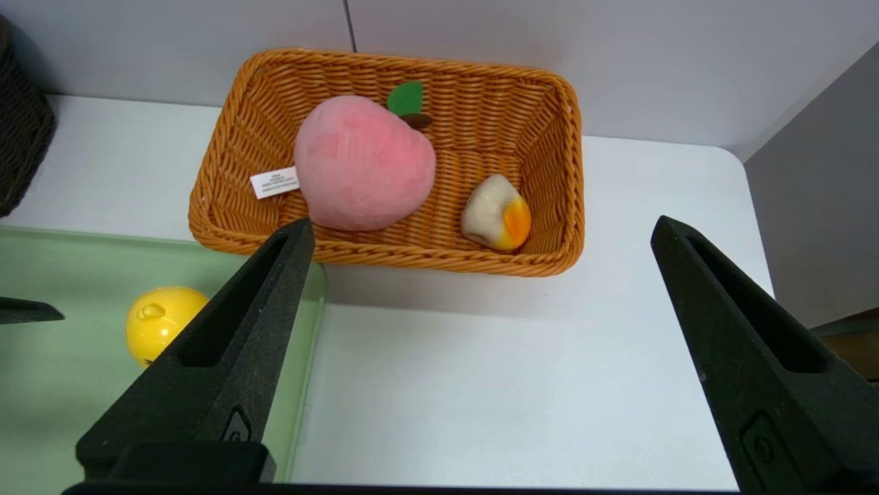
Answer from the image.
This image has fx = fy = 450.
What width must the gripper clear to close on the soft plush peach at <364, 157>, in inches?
4.6 in
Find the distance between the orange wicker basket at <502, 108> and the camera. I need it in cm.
41.8 cm
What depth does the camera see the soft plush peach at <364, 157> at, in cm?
34.3 cm
